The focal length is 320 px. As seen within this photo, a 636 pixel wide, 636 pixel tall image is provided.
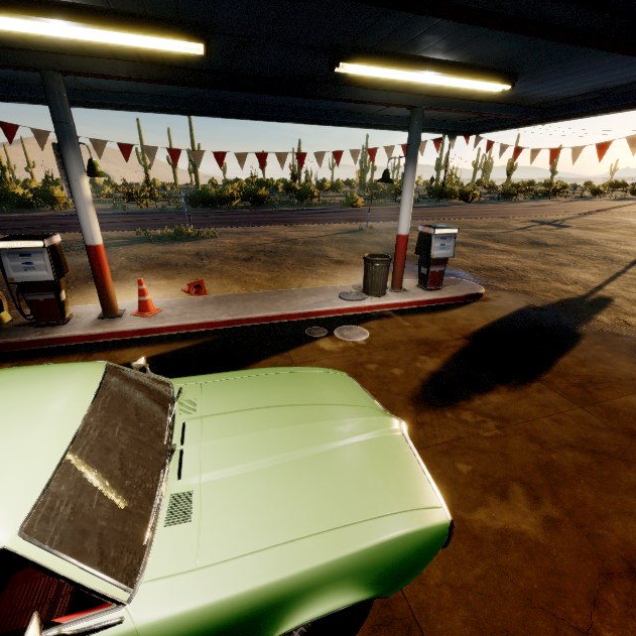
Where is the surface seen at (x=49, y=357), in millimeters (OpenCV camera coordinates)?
(-4310, 631, 5197)

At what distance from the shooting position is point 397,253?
7669 mm

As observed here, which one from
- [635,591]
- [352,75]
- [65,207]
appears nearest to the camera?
[635,591]

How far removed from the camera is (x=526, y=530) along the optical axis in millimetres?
2863

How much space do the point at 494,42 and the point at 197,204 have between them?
24521 mm

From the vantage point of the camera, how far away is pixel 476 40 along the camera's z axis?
3916 millimetres

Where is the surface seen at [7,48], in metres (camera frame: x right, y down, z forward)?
(-4.28, -3.72, 4.46)

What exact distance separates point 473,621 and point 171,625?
1.99 m

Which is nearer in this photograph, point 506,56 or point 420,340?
point 506,56

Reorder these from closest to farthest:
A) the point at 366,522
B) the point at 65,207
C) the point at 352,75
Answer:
the point at 366,522 < the point at 352,75 < the point at 65,207

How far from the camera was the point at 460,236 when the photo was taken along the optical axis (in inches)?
600

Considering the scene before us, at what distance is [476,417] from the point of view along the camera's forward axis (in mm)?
4057

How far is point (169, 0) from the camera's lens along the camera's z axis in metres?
3.17

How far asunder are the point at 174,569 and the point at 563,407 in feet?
15.8

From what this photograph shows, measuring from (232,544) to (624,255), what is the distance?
54.2ft

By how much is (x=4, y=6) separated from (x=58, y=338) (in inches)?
171

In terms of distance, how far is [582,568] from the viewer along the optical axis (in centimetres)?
261

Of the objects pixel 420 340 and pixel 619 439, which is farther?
pixel 420 340

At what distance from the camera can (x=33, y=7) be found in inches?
127

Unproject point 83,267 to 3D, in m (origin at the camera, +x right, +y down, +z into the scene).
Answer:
(-7.10, -1.53, 9.77)

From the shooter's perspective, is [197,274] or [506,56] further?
[197,274]

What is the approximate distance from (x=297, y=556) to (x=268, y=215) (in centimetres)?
2130

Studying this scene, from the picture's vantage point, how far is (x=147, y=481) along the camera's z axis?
1.88m
